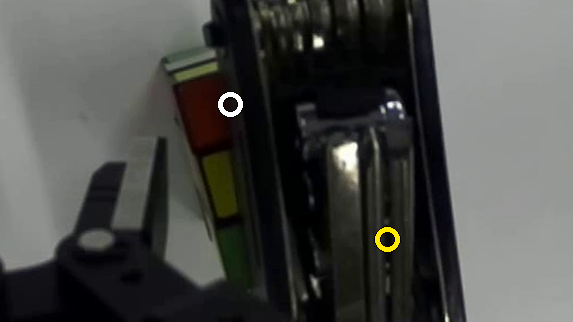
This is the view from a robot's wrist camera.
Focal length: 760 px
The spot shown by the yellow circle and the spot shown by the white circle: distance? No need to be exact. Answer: 4 cm
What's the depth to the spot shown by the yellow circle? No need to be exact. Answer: 15 cm
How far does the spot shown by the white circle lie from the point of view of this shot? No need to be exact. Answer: 16 cm
